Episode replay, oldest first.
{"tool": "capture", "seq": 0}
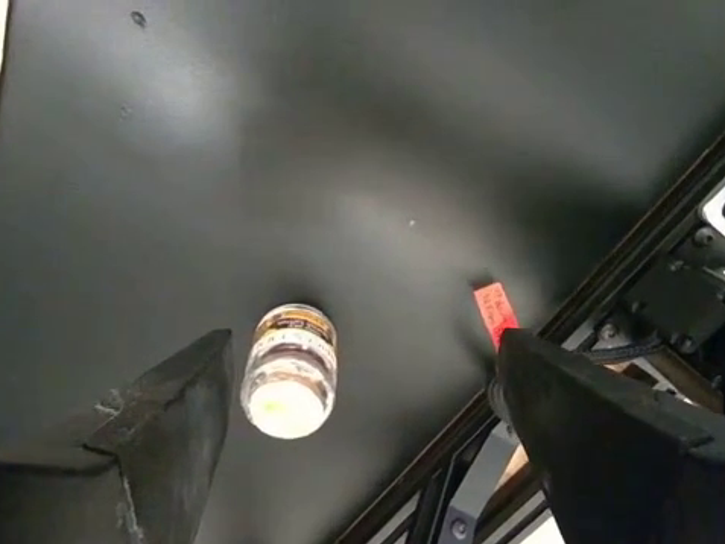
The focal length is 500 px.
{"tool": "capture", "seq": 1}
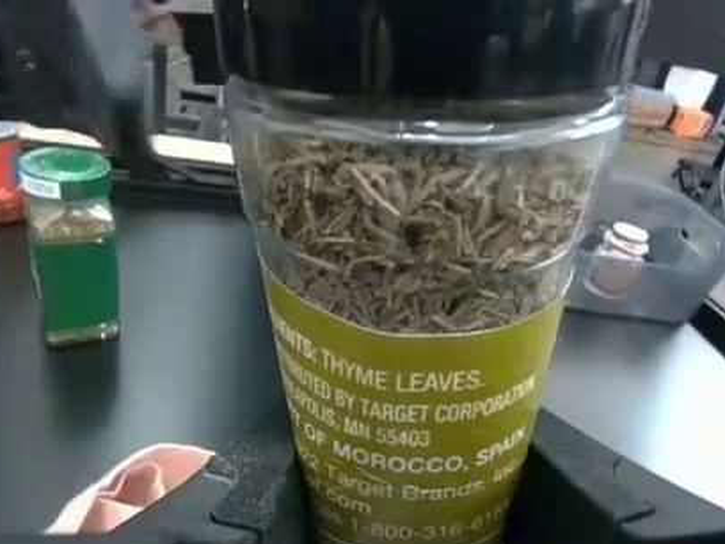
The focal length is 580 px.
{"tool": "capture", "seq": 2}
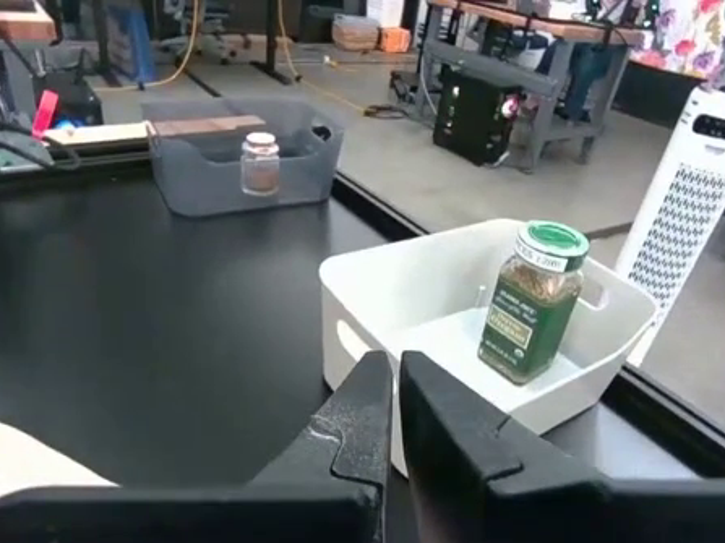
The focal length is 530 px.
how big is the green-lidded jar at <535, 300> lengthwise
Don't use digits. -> eleven centimetres
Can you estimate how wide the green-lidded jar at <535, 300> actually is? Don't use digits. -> five centimetres
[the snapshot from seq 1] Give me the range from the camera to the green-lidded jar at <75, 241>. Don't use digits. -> thirty-one centimetres
